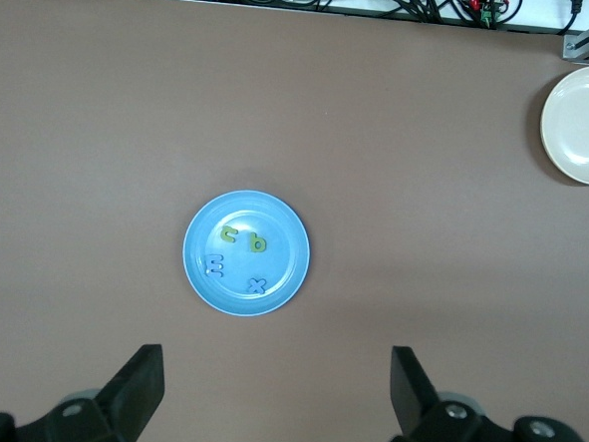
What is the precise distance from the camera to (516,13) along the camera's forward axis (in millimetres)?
655

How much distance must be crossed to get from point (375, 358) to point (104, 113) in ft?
1.98

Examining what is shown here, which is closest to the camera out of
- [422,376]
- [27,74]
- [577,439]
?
[577,439]

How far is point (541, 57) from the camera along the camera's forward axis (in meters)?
0.65

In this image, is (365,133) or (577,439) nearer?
(577,439)

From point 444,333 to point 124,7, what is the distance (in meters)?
0.76

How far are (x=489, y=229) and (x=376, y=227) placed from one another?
0.20 meters

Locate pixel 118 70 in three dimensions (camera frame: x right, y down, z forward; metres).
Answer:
(-0.289, -0.247, 0.634)

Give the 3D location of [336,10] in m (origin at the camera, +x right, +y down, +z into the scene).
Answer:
(0.072, -0.360, 0.656)

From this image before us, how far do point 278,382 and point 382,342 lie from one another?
185 millimetres

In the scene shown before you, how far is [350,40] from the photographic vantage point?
25.39 inches

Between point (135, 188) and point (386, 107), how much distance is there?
0.44m

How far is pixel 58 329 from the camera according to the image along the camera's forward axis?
62.8cm

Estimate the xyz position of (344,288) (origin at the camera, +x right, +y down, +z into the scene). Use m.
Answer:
(0.083, 0.113, 0.641)

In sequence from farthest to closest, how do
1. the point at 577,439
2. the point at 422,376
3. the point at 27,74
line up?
the point at 27,74, the point at 422,376, the point at 577,439

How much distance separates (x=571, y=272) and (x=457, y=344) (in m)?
0.23

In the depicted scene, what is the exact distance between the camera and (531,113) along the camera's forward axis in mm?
653

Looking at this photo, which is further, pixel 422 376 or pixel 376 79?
pixel 376 79

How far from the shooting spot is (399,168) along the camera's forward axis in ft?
2.12

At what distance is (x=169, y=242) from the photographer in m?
0.63

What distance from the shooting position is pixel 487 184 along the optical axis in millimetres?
650

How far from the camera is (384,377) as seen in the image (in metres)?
0.64
